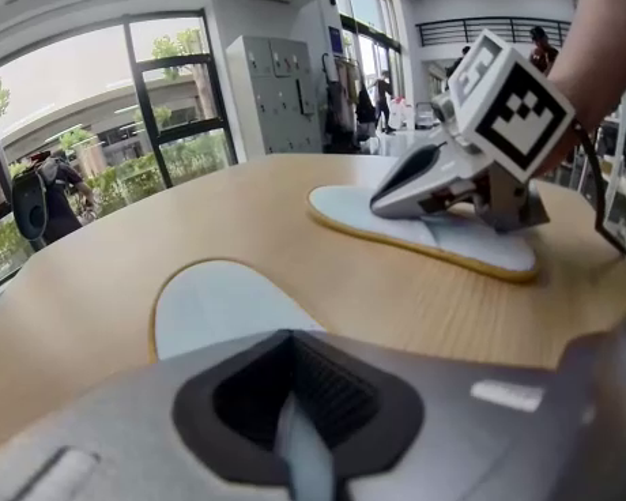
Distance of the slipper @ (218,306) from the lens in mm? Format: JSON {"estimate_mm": 132}
